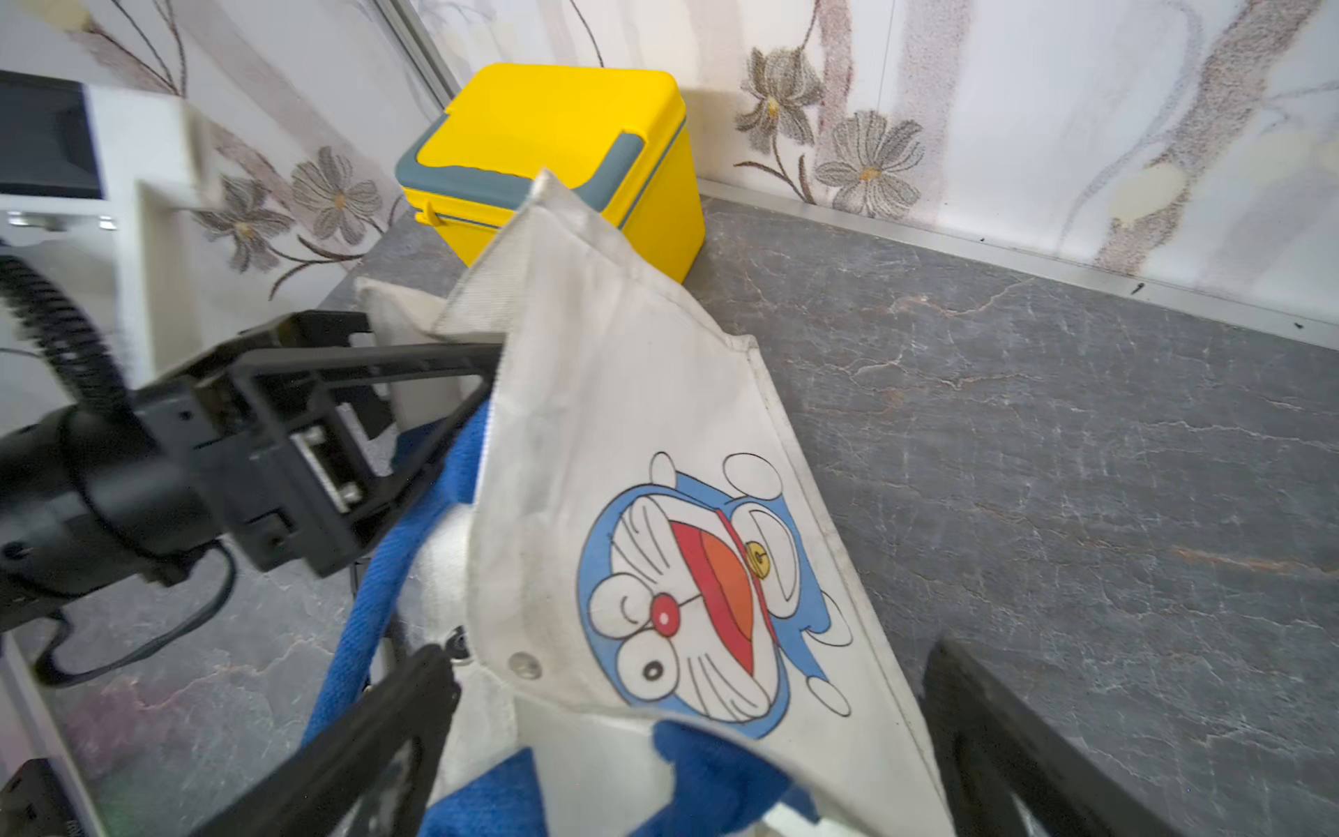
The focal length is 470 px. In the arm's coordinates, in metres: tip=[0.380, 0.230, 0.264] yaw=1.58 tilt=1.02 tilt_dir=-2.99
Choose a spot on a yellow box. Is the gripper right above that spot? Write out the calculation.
Yellow box: pixel (588, 123)
Where the gripper would land: (765, 700)
Error right in the picture: about -0.092 m
Error up in the picture: about 0.347 m
Picture right, in the arm's axes = (cos(yaw), sin(yaw)) = (cos(1.58), sin(1.58)) = (-0.009, 1.000)
Picture up, in the arm's axes = (-sin(yaw), cos(yaw)) = (-1.000, -0.009)
Move = error right * picture right + error up * picture up = -0.092 * (-0.009, 1.000) + 0.347 * (-1.000, -0.009) = (-0.346, -0.095) m
Target = tip + move = (0.380, 0.230) + (-0.346, -0.095) = (0.034, 0.135) m
Distance to move = sqrt((-0.346)^2 + (-0.095)^2) = 0.359 m
Lined up (within 0.02 m)? 0.359 >= 0.02, so no
